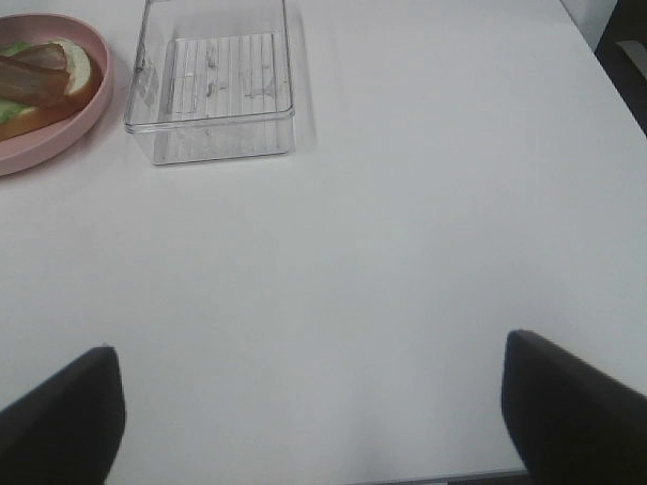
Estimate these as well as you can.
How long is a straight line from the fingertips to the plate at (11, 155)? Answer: 398 millimetres
